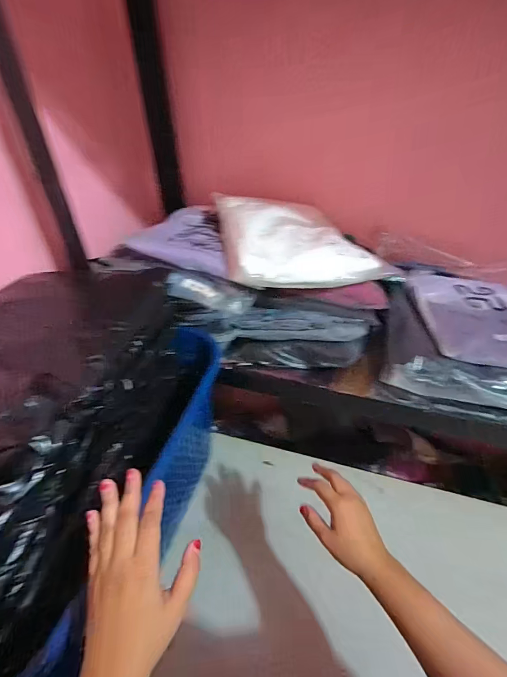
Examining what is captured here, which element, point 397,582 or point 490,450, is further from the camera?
point 490,450

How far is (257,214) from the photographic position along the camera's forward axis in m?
0.737

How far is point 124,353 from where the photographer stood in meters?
0.574

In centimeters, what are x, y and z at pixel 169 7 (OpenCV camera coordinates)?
(-17.3, -68.6, 74.5)

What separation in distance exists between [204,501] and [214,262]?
501mm

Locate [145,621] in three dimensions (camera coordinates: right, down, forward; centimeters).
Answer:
(-9.4, 24.7, 31.4)

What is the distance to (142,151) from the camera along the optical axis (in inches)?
35.26

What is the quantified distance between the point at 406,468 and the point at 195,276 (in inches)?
38.51

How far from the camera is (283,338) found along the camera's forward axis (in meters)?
0.735

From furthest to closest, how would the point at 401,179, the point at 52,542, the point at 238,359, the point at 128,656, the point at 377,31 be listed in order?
1. the point at 401,179
2. the point at 377,31
3. the point at 238,359
4. the point at 52,542
5. the point at 128,656

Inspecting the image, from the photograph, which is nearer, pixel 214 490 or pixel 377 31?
pixel 214 490

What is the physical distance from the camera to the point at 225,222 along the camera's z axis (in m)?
0.763

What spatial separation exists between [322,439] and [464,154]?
1.055 metres

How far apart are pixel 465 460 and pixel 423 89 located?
4.001 ft

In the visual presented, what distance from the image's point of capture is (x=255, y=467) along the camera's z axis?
820 mm

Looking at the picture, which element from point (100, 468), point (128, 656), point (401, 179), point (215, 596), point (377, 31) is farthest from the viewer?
point (401, 179)

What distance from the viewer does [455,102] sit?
111.0 cm

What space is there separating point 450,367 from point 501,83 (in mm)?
934

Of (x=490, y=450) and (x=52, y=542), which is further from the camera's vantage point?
(x=490, y=450)

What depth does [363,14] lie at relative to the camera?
1014 mm

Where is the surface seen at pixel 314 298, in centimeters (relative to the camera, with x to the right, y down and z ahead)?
(12.3, -8.0, 72.5)

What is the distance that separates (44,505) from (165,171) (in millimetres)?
814

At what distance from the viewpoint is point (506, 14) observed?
98.1 cm
